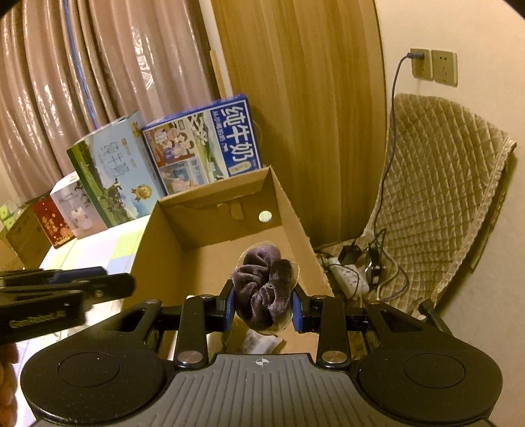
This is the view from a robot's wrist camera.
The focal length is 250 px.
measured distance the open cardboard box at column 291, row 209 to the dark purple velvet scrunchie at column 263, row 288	8 inches
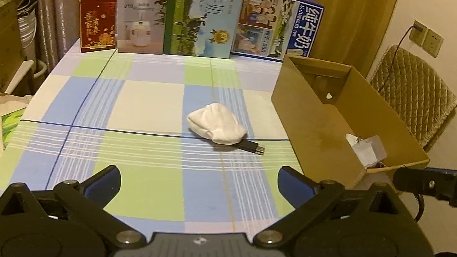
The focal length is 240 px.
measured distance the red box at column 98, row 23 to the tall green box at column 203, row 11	12 inches
